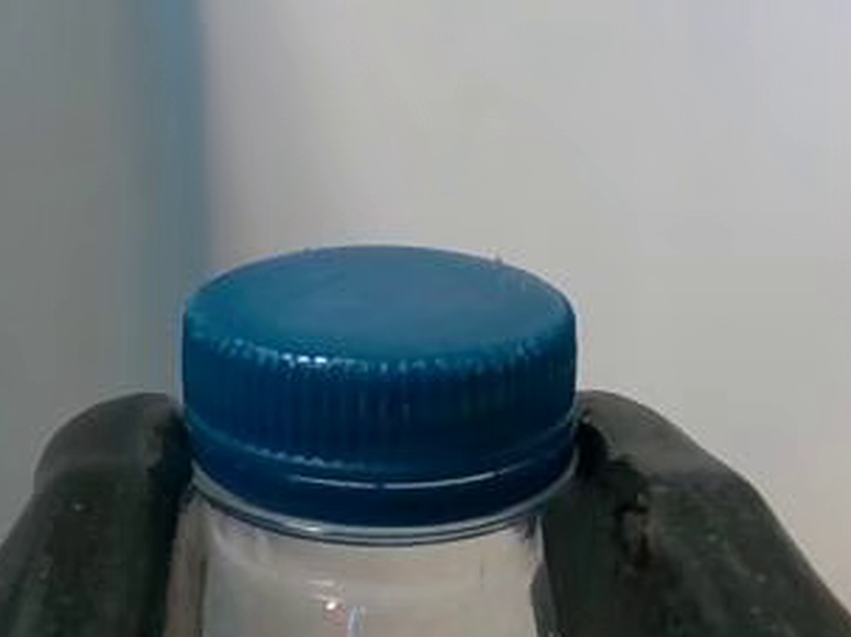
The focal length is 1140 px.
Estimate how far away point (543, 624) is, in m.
0.085
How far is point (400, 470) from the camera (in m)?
0.075
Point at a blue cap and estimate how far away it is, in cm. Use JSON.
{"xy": [369, 385], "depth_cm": 7.4}
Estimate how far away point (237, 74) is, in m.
0.153
